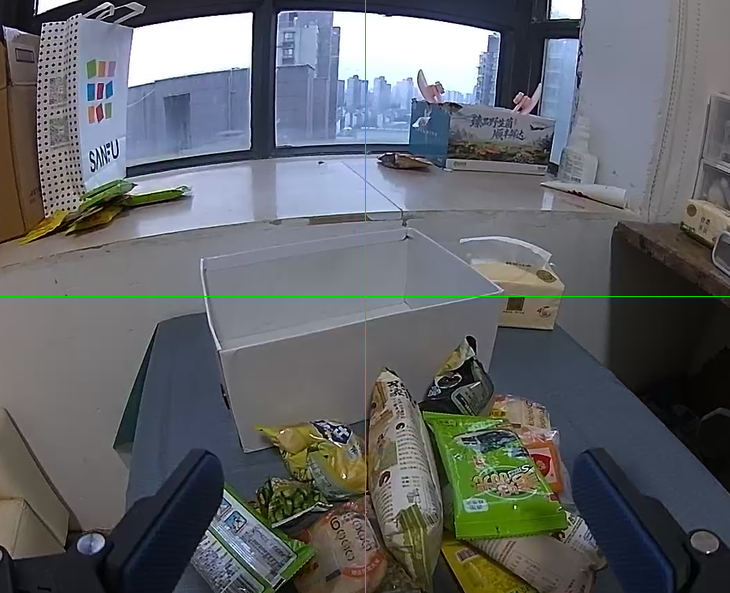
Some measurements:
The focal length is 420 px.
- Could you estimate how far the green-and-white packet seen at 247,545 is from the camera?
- 24.9 cm or so.
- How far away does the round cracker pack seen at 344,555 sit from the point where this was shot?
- Depth: 25.1 cm.
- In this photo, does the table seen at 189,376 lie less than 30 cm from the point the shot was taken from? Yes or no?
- No.
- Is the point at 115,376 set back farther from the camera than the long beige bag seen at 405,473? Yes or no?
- Yes.
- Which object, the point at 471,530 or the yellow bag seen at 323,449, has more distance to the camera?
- I'd go with the yellow bag seen at 323,449.
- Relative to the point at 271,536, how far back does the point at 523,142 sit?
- Something like 69.6 cm.
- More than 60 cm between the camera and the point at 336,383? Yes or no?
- No.
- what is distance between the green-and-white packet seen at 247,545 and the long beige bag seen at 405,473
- That's roughly 12.4 cm.
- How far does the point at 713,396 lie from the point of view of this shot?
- Around 100.9 cm.
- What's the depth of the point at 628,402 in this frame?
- The point at 628,402 sits about 43.6 cm away.
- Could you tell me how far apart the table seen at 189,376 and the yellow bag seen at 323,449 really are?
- I'd say 24.4 cm.
